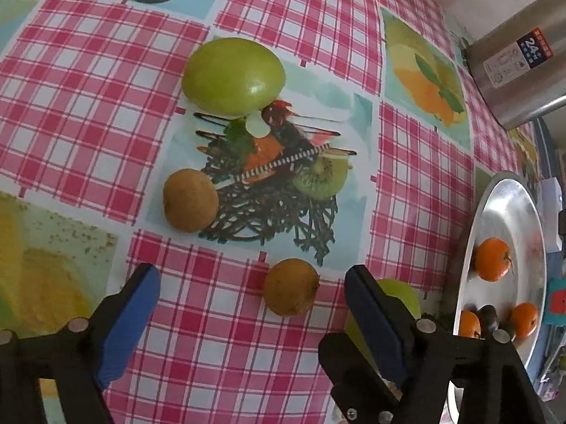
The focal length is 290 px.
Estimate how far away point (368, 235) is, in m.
0.155
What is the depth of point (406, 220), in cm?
16.6
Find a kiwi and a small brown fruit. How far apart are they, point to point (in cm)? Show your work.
Kiwi: pixel (321, 179), depth: about 15.3 cm
Small brown fruit: pixel (189, 194), depth: about 11.1 cm
Offset across the image: about 6.3 cm
Depth offset = 15.3 - 11.1 = 4.2 cm
Distance = sqrt(offset across the image^2 + depth offset^2) = sqrt(6.3^2 + 4.2^2) = 7.6 cm
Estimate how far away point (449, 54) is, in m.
0.240
